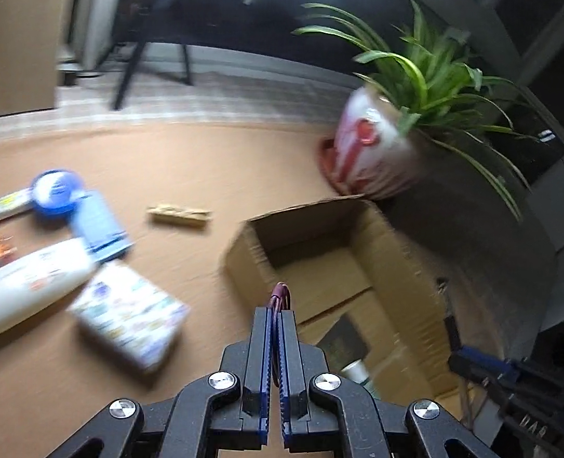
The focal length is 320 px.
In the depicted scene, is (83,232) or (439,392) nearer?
(83,232)

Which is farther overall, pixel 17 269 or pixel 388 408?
pixel 17 269

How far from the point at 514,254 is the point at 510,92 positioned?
98.3cm

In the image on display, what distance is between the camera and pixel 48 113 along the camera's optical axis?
0.301 m

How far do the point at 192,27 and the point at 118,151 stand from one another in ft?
1.015

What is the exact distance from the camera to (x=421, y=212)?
542 millimetres

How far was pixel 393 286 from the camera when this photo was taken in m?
0.345

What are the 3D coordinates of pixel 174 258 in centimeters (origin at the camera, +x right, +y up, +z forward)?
(-9.8, -2.7, 28.1)

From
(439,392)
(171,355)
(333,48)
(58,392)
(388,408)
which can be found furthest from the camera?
(333,48)

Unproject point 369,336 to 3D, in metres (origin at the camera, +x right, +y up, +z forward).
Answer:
(0.095, -0.116, 0.324)

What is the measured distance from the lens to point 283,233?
0.314 meters

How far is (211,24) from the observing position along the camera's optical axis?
0.480 m

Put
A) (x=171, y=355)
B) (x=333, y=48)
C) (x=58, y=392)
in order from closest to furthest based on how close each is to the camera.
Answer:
(x=58, y=392), (x=171, y=355), (x=333, y=48)

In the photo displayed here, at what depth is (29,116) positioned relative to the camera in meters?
0.285

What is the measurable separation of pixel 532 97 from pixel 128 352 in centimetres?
180.4

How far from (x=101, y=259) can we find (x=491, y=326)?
1.904 ft

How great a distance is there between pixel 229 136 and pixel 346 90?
1.492ft

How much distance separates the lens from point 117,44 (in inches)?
14.72

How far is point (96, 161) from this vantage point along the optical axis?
0.297m

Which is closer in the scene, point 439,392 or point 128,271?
point 128,271

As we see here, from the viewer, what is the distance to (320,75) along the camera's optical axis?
2.283 feet

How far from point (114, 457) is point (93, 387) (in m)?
0.187

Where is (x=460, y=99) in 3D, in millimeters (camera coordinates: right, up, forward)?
(206, 149, 305)
